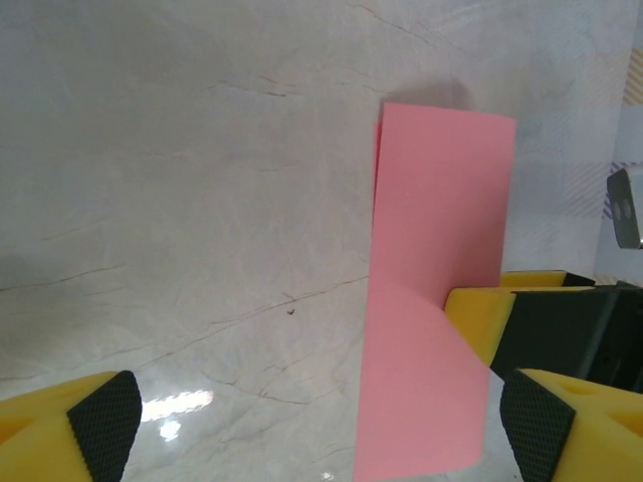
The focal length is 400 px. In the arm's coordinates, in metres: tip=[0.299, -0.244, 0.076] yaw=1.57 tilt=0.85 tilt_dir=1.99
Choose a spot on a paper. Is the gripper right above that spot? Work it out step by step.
Paper: at (445, 160)
Where the gripper would land: (194, 330)
Error right in the image ≈ 0.139 m
Error up in the image ≈ 0.061 m
Image right, in the arm's axes = (cos(yaw), sin(yaw)) = (cos(1.57), sin(1.57)) = (0.001, 1.000)
Image up, in the arm's axes = (-sin(yaw), cos(yaw)) = (-1.000, 0.001)
Move = error right · image right + error up · image up = 0.139 · (0.001, 1.000) + 0.061 · (-1.000, 0.001) = (-0.061, 0.139) m
New position = tip + move = (0.299, -0.244) + (-0.061, 0.139) = (0.238, -0.105) m
Length of the move = √((-0.061)² + 0.139²) = 0.152 m
Lined up (within 0.02 m)? 0.152 ≥ 0.02, so no
